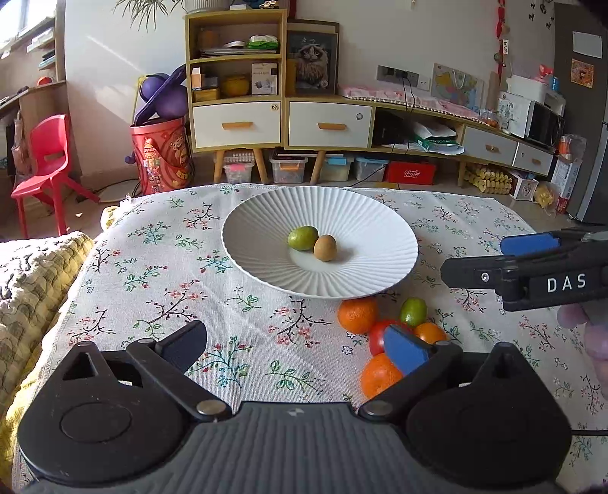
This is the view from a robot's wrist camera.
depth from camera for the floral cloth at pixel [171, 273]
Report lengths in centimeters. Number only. 28.5
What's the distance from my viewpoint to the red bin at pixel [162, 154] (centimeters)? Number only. 104.3
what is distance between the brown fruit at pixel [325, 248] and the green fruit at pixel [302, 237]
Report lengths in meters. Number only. 0.029
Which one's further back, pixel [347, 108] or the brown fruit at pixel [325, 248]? pixel [347, 108]
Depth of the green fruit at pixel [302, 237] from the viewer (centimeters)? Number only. 30.9
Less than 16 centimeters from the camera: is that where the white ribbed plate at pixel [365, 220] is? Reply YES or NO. NO.
